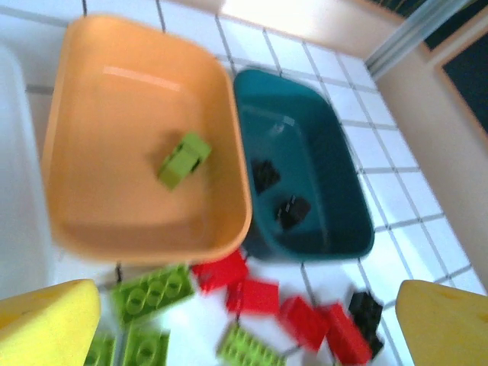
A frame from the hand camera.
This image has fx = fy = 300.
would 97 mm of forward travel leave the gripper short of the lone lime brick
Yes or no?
Yes.
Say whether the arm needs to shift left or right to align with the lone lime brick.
Left.
